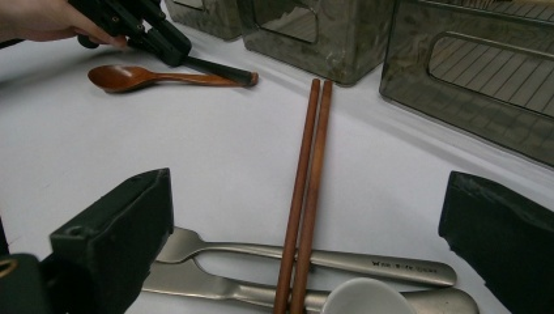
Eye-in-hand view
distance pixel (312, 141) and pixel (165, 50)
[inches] It comes to 7.9 inches.
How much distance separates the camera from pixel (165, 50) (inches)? The camera is 11.9 inches from pixel (165, 50).
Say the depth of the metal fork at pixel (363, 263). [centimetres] Roughly 14.1 centimetres from the viewpoint.
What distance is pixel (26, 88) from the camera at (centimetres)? About 33.8 centimetres from the camera.
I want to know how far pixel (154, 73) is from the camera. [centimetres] Maybe 28.9 centimetres.
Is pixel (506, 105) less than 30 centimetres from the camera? yes
